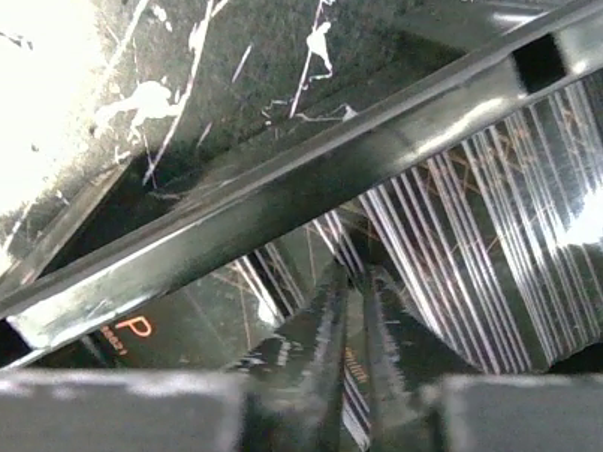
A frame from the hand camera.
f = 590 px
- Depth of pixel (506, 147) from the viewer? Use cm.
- Around 15.1 cm.
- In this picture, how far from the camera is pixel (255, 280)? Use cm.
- The depth is 16.9 cm.
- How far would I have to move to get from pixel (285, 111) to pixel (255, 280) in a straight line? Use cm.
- Just about 4.8 cm.
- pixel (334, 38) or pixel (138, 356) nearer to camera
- Pixel (334, 38) is closer.
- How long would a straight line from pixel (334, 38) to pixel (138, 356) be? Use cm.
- It's about 10.7 cm.
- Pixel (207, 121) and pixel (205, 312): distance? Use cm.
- About 5.5 cm apart.
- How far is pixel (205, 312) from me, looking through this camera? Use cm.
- About 17.4 cm.
